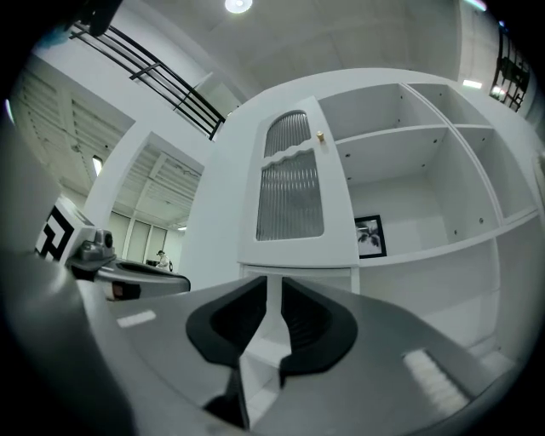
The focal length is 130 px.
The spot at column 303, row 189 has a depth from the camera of 0.30 m.
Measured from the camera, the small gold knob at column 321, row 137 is 0.30 m away.
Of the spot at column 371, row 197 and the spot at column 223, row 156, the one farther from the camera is the spot at column 223, row 156.
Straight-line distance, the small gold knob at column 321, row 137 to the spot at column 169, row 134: 1.65 m.
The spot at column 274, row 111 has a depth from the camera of 1.05 m.
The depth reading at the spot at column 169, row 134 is 1.04 m.
